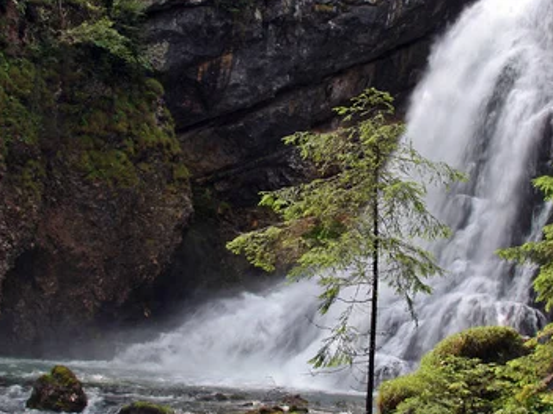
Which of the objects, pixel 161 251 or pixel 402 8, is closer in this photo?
pixel 161 251

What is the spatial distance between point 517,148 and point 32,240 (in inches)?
664

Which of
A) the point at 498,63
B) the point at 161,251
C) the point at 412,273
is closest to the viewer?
the point at 412,273

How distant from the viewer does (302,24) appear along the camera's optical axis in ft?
88.2

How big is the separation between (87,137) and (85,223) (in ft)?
9.52

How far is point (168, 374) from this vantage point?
21107 millimetres

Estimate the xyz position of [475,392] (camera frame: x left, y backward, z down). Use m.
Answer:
(-3.27, -10.71, 3.06)

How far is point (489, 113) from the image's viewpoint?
25852 mm

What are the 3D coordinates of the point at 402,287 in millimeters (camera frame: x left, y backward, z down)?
(-1629, -8404, 1042)

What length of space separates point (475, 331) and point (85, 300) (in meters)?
13.6

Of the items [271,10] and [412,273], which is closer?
[412,273]

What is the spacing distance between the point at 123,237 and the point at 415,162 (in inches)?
619

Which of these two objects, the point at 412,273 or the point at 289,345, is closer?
the point at 412,273

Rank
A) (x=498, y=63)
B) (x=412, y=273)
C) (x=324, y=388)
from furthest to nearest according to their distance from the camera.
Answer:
(x=498, y=63)
(x=324, y=388)
(x=412, y=273)

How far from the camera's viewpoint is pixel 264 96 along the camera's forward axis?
1061 inches

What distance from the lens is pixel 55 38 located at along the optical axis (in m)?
21.6

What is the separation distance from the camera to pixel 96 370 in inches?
788

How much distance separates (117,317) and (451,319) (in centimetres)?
1183

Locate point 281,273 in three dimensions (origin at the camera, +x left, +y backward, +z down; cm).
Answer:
(-25, -2883, 294)

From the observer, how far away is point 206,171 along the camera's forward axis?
2739cm

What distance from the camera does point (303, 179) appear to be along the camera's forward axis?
28.8 metres

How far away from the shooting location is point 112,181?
21.9 metres

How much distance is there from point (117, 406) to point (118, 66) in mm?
12757
